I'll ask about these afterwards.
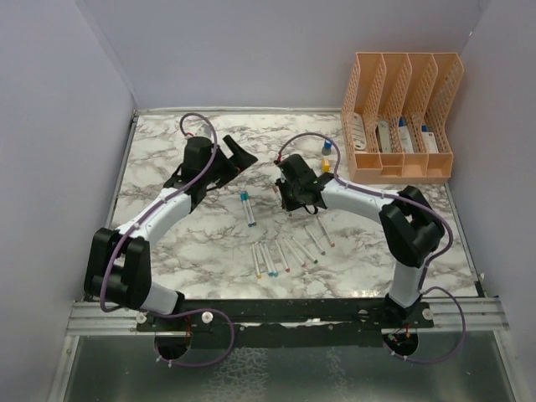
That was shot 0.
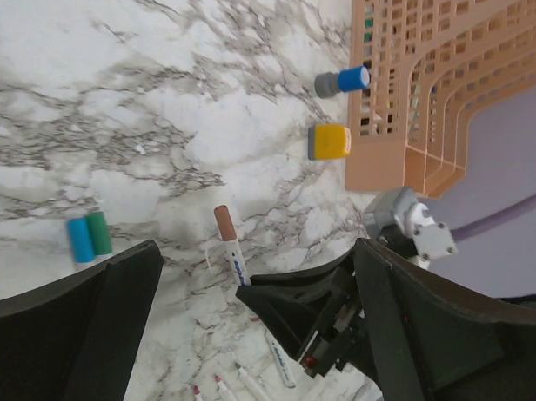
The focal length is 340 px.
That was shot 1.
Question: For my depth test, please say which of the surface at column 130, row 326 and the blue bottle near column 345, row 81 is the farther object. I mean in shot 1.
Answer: My answer is the blue bottle near column 345, row 81.

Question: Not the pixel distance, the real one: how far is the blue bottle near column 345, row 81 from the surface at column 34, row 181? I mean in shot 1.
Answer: 344mm or so.

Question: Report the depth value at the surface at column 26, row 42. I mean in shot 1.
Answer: It's about 218mm away.

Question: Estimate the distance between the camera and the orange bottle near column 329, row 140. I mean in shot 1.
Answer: It's about 417mm away.

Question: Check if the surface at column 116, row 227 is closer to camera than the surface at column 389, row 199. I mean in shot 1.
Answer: no

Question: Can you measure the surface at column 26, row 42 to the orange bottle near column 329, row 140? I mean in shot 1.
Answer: Just about 305mm.

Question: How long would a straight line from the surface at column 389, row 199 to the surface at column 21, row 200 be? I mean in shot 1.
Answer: Estimated: 234mm.

